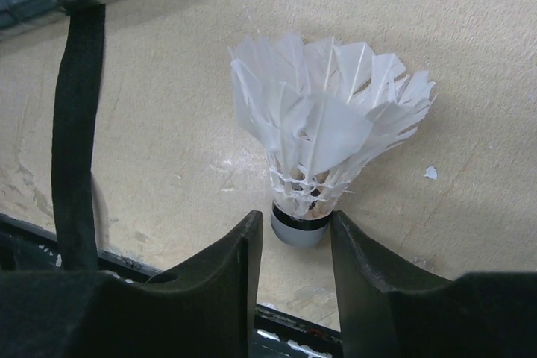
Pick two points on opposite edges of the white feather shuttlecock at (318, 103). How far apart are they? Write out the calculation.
Real span ≈ 6.1 cm
Edges: (257, 39), (371, 159)
Span in pixels = √((371 - 257)² + (159 - 39)²) = 166 px
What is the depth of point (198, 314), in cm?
5.4
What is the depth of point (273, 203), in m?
0.138
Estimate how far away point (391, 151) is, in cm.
13.9
